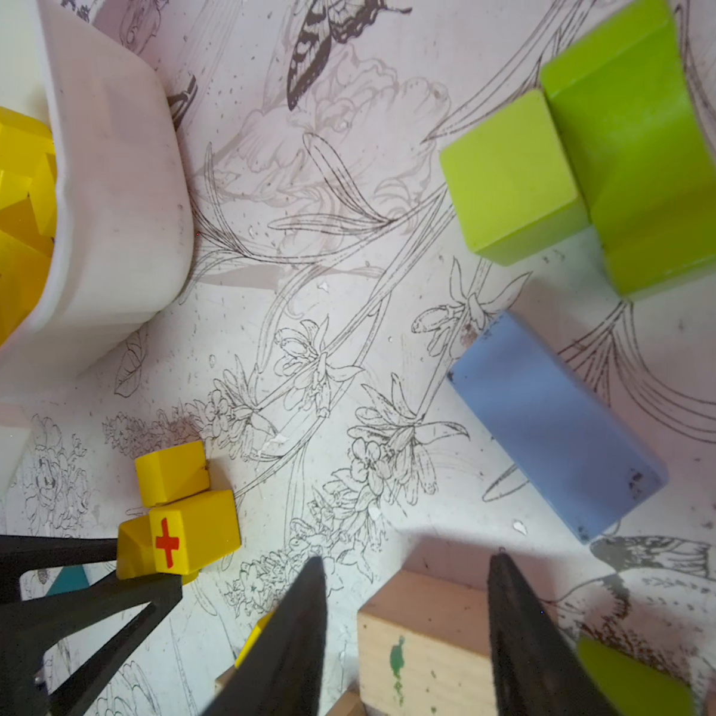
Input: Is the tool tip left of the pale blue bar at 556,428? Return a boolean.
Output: true
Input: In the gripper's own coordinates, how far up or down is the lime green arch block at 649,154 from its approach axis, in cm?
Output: 8 centimetres up
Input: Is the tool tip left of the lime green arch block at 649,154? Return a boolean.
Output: true
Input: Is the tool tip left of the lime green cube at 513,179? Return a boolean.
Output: true
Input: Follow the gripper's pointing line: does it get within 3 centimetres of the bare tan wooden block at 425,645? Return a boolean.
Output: false
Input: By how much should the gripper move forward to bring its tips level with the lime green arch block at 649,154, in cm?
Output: 5 centimetres
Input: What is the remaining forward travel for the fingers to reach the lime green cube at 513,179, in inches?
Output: 2 inches
